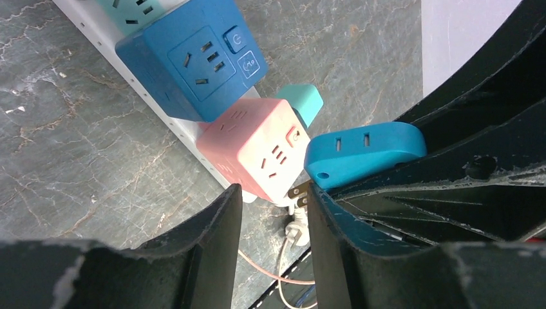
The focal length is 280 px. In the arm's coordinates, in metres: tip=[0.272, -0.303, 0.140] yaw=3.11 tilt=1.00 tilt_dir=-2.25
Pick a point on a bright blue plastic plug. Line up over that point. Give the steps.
Bright blue plastic plug: pixel (349, 154)
Going straight down, the gripper lands at: (173, 160)
Offset right in the image ≈ 0.007 m
Offset up in the image ≈ 0.023 m
Image right, in the arm's axes = (cos(yaw), sin(yaw)) = (cos(3.11), sin(3.11)) = (-1.000, 0.032)
Image up, in the arm's axes = (-sin(yaw), cos(yaw)) = (-0.032, -1.000)
Move = offset right × image right + offset up × image up = 0.007 × (-1.000, 0.032) + 0.023 × (-0.032, -1.000) = (-0.008, -0.023) m
Goal = tip + move = (0.272, -0.303) + (-0.008, -0.023) = (0.264, -0.326) m
Distance to move = √((-0.008)² + (-0.023)²) = 0.024 m
Lined up to begin with (within 0.02 m)? 0.024 ≥ 0.02, so no
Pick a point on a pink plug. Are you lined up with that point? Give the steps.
Pink plug: pixel (253, 143)
Going straight down, the gripper lands at: (173, 160)
Offset right in the image ≈ 0.019 m
Offset up in the image ≈ 0.021 m
Image right, in the arm's axes = (cos(yaw), sin(yaw)) = (cos(3.11), sin(3.11)) = (-1.000, 0.032)
Image up, in the arm's axes = (-sin(yaw), cos(yaw)) = (-0.032, -1.000)
Move = offset right × image right + offset up × image up = 0.019 × (-1.000, 0.032) + 0.021 × (-0.032, -1.000) = (-0.020, -0.020) m
Goal = tip + move = (0.272, -0.303) + (-0.020, -0.020) = (0.252, -0.323) m
Distance to move = √((-0.020)² + (-0.020)²) = 0.028 m
Lined up (within 0.02 m)? 0.028 ≥ 0.02, so no
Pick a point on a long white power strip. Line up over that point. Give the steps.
Long white power strip: pixel (84, 12)
Going straight down, the gripper lands at: (173, 160)
Offset right in the image ≈ -0.062 m
Offset up in the image ≈ 0.100 m
Image right, in the arm's axes = (cos(yaw), sin(yaw)) = (cos(3.11), sin(3.11)) = (-1.000, 0.032)
Image up, in the arm's axes = (-sin(yaw), cos(yaw)) = (-0.032, -1.000)
Move = offset right × image right + offset up × image up = -0.062 × (-1.000, 0.032) + 0.100 × (-0.032, -1.000) = (0.059, -0.102) m
Goal = tip + move = (0.272, -0.303) + (0.059, -0.102) = (0.331, -0.405) m
Distance to move = √(0.059² + (-0.102)²) = 0.118 m
Lined up to begin with (within 0.02 m)? 0.118 ≥ 0.02, so no
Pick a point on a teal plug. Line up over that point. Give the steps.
Teal plug: pixel (302, 96)
Going straight down, the gripper lands at: (173, 160)
Offset right in the image ≈ 0.085 m
Offset up in the image ≈ 0.055 m
Image right, in the arm's axes = (cos(yaw), sin(yaw)) = (cos(3.11), sin(3.11)) = (-1.000, 0.032)
Image up, in the arm's axes = (-sin(yaw), cos(yaw)) = (-0.032, -1.000)
Move = offset right × image right + offset up × image up = 0.085 × (-1.000, 0.032) + 0.055 × (-0.032, -1.000) = (-0.087, -0.052) m
Goal = tip + move = (0.272, -0.303) + (-0.087, -0.052) = (0.185, -0.355) m
Distance to move = √((-0.087)² + (-0.052)²) = 0.101 m
Lined up to begin with (within 0.02 m)? 0.101 ≥ 0.02, so no
